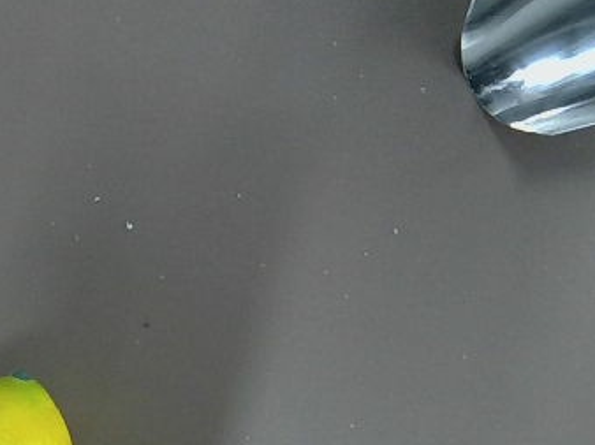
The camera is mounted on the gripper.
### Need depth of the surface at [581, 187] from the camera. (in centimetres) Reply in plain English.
The surface at [581, 187] is at a depth of 36.1 centimetres.

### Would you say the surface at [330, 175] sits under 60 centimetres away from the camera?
yep

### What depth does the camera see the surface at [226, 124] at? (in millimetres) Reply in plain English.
Looking through the camera, the surface at [226, 124] is about 364 millimetres away.

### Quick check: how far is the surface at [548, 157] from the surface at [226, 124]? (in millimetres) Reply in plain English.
A string stretched from the surface at [548, 157] to the surface at [226, 124] would measure 140 millimetres.

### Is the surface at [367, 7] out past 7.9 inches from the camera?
yep

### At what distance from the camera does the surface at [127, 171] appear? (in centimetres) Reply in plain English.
From the lens, the surface at [127, 171] is about 36.4 centimetres away.

